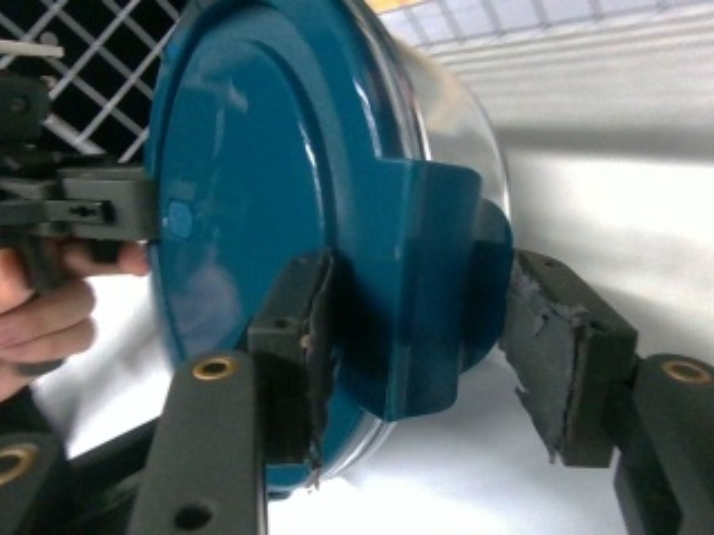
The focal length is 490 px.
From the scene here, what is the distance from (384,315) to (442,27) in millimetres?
251

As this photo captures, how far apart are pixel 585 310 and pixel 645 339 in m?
0.072

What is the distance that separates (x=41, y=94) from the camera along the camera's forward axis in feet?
0.804

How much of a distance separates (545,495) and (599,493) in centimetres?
1.4

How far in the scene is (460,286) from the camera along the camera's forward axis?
8.9cm

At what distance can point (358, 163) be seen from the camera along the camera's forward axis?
89 mm

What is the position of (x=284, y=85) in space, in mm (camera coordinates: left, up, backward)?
(15, 38, -103)

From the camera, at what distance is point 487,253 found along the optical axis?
9.6 cm

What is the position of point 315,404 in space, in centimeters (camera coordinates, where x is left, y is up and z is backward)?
(0.6, -2.1, -7.4)

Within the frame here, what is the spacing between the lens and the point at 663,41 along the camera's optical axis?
18.2 cm

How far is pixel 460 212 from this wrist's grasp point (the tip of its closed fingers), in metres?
0.032

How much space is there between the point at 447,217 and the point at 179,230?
0.440 feet

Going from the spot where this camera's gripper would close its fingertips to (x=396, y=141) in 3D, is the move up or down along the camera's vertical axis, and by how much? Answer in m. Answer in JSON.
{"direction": "up", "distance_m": 0.029}

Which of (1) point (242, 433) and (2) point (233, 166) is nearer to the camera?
(1) point (242, 433)

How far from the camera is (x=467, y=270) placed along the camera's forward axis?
9.0cm

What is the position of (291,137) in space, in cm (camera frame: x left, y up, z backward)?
(1.4, 2.8, -10.6)

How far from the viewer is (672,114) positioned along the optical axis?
6.36 inches

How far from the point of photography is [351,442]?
0.104m

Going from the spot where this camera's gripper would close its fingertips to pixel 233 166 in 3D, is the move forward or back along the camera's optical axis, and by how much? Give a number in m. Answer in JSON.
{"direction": "forward", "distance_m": 0.032}

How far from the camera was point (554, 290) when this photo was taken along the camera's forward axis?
3.14 inches

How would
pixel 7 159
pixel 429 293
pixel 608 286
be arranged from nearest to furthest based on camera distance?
1. pixel 429 293
2. pixel 608 286
3. pixel 7 159

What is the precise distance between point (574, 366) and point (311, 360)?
0.128ft

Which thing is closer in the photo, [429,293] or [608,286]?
[429,293]

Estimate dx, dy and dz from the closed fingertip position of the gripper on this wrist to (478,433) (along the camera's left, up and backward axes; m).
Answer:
(-0.028, -0.048, -0.045)

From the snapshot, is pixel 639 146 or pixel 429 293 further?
pixel 639 146

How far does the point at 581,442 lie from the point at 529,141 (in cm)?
14.9

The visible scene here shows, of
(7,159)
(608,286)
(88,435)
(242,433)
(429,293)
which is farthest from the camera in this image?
(88,435)
